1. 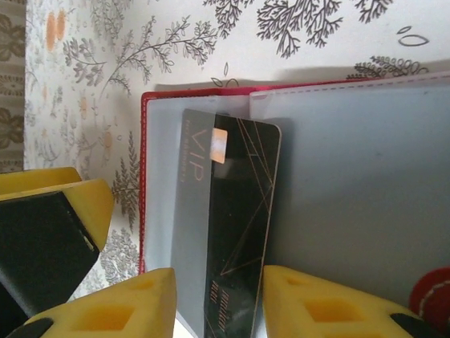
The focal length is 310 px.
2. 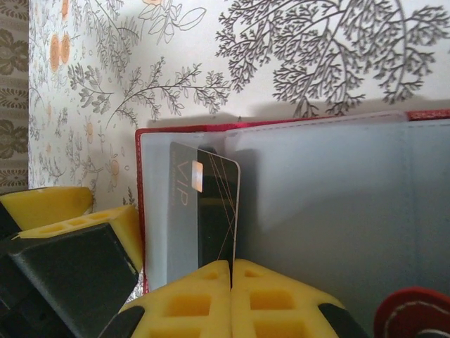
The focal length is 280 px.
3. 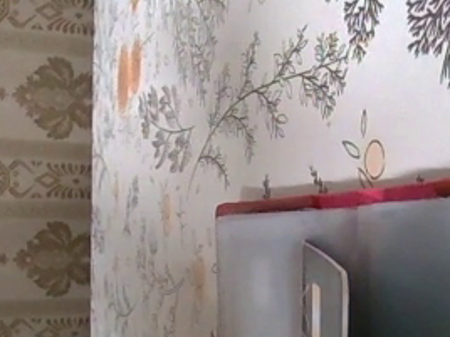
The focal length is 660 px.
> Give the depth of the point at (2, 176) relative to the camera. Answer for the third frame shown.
59.5 cm.
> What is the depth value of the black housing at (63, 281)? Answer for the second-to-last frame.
11.9 cm.
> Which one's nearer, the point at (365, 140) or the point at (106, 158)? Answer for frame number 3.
The point at (365, 140).
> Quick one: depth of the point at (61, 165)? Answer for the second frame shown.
29.8 cm.
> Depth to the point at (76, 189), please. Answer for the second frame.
22.3 cm.
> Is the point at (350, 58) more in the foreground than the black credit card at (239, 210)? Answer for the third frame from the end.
Yes.
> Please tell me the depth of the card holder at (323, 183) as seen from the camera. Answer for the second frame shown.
8.2 cm.
